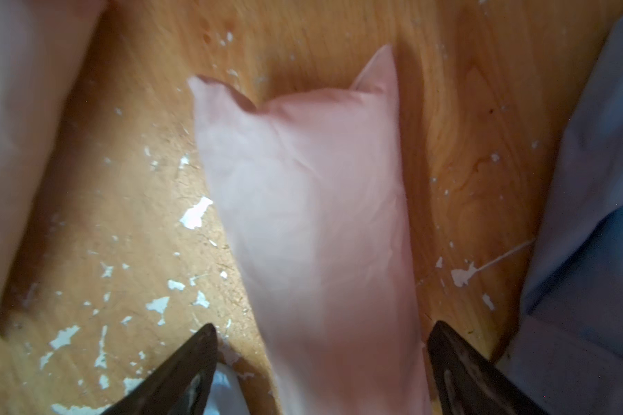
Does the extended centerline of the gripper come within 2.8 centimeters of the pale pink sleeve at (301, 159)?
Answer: No
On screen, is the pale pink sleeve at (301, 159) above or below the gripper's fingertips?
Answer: Above
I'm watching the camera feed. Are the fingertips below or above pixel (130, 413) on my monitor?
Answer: Above
